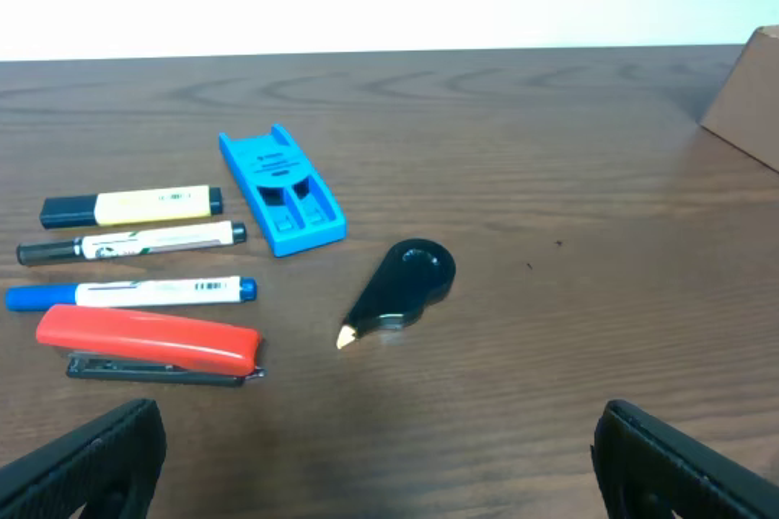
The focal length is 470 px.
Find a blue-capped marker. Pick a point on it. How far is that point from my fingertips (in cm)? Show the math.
Where the fingertips would meet: at (371, 426), depth ≈ 9.5 cm
Blue-capped marker: at (120, 294), depth ≈ 26.9 cm
Ahead = object depth − fingertip depth = 26.9 − 9.5 = 17.4 cm
Right of the fingertips ≈ -14.7 cm
Down from the fingertips ≈ -1.4 cm
Total distance = √(ahead² + right² + down²) = √(17.4² + (-14.7)² + (-1.4)²) = 22.8 cm
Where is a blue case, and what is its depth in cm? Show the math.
Pixel: (287, 193)
Edges: (249, 202), (314, 169)
Size in pixels = √((314 − 249)² + (202 − 169)²) = 73 px
Physical size ≈ 5.4 cm
Distance from the camera = focal length × physical size ÷ size in pixels = 470 × 5.4 ÷ 73 = 34.8 cm
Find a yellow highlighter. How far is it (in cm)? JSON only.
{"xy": [117, 208], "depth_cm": 32.0}
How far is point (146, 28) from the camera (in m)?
0.517
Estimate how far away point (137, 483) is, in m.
0.086
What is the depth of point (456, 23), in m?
0.596
